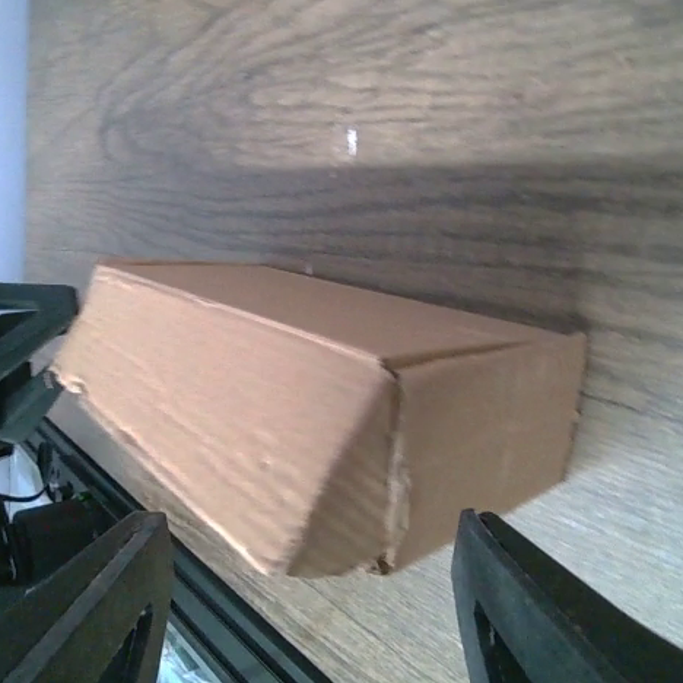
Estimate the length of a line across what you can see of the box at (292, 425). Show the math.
Real size ≈ 18.9 cm
Endpoints: (57, 374), (554, 482)
Apparent size = √((554 - 57)² + (482 - 374)²) = 509 px
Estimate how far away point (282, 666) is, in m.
0.312
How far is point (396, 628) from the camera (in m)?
0.250
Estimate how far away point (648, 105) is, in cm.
16.6
